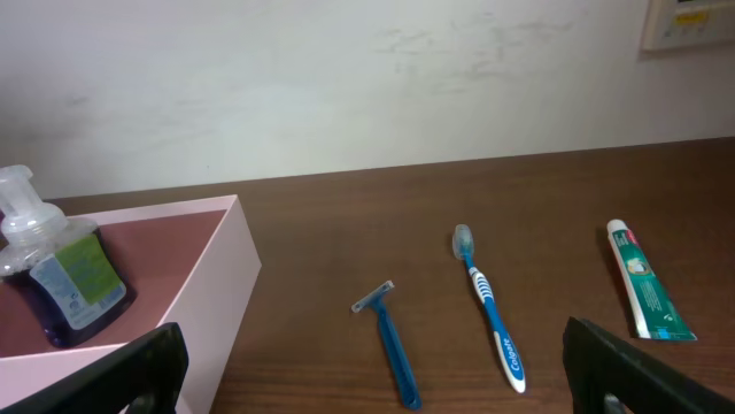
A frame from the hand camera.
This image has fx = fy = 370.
In the left-right direction, the blue razor at column 371, row 300 is displaced from the claw by 5 millimeters right.
The arm's lateral step to align the jaws with the toothbrush at column 463, row 243 is 101 millimeters right.
If you compare the toothpaste tube and the bottle at column 57, row 269, the one nearest the gripper jaws is the toothpaste tube.
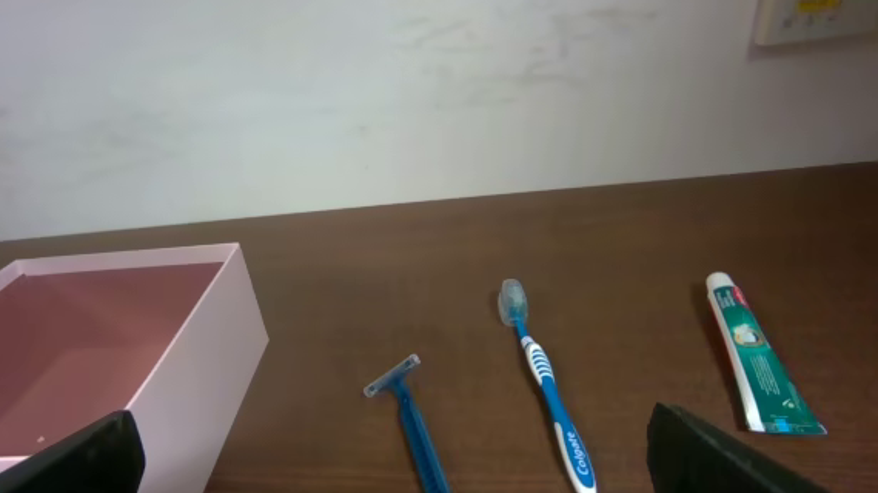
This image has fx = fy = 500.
In the left-right direction, the blue razor at column 390, row 381 is displaced from the claw by 5 millimeters right.
The arm's lateral step to align the jaws with the toothpaste tube is 220 millimeters right.
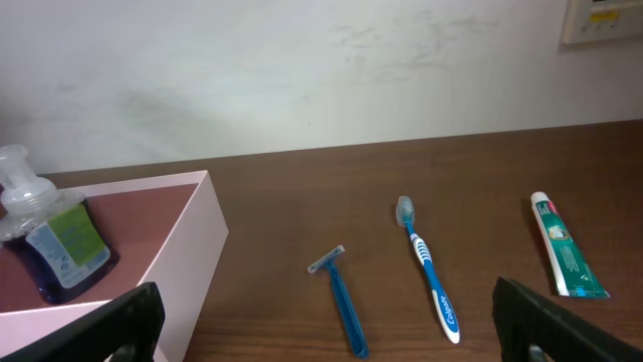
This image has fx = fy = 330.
In the left-right direction, the bottle at column 65, row 254 is displaced from the claw by 268 millimeters left.
The arm's lateral step to align the jaws with the toothpaste tube is 220 millimeters right.
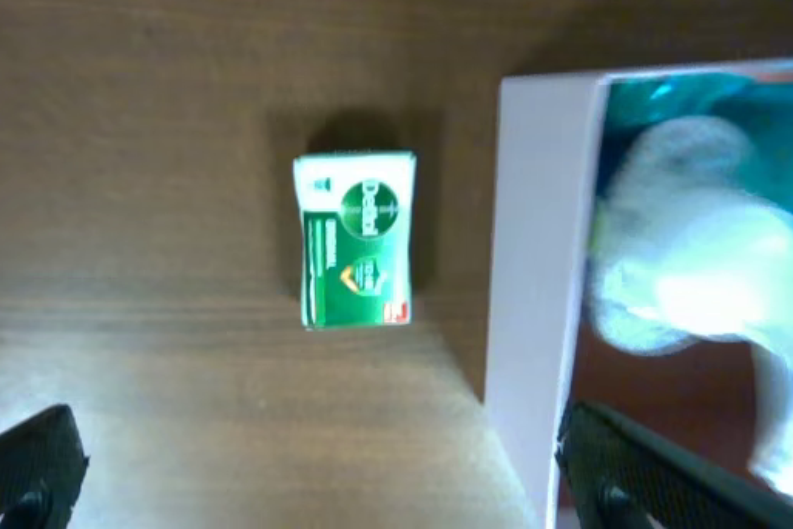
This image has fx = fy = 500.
In the left-right direction, the green soap pack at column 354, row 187 is displaced from the claw by 13 millimeters right.
